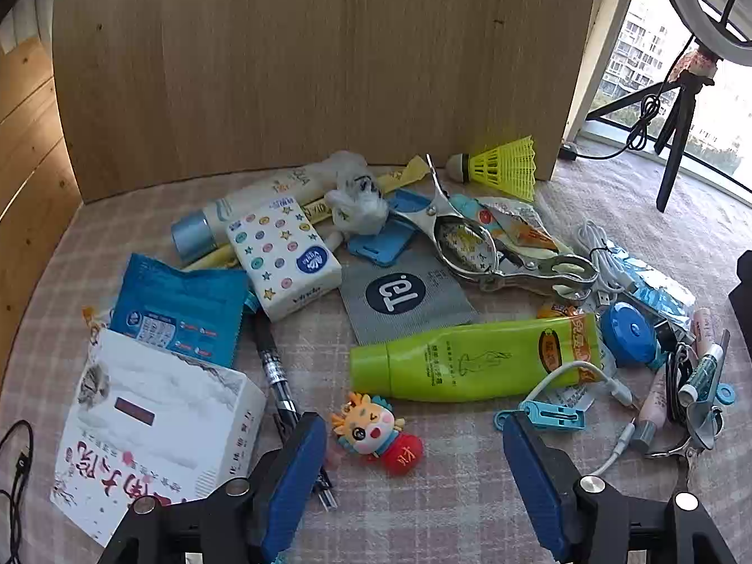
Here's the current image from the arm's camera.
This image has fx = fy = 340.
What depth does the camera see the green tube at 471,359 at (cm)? 18.4 cm.
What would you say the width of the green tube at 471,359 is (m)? 0.042 m.
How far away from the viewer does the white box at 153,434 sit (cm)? 12.4 cm.
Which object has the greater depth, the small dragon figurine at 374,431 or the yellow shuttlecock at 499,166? The yellow shuttlecock.
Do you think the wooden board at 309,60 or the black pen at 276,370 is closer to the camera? The black pen.
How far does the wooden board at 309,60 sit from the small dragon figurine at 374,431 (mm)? 276 mm.
